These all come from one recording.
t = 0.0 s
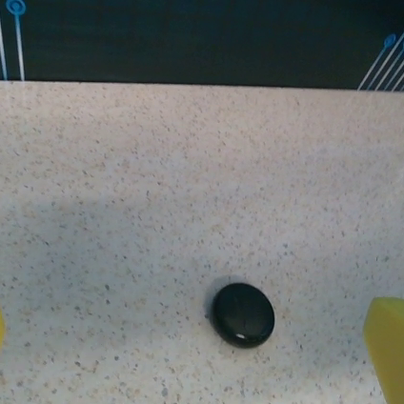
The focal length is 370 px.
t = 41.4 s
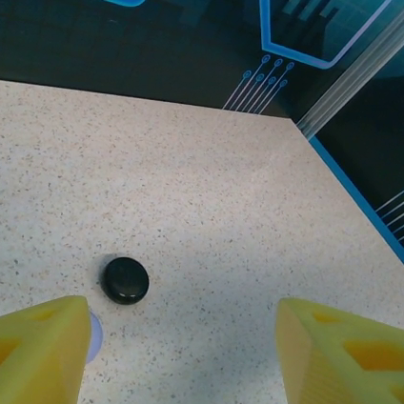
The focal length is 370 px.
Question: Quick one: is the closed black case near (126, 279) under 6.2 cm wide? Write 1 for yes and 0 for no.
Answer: 1

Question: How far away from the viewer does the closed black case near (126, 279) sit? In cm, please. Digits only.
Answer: 36.5

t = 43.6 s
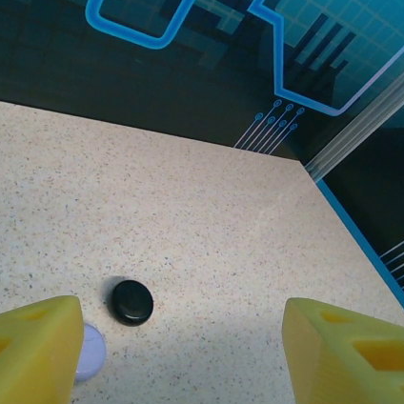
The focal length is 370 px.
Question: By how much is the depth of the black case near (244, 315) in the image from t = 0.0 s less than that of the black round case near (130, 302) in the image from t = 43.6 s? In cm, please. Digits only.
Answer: 10.7

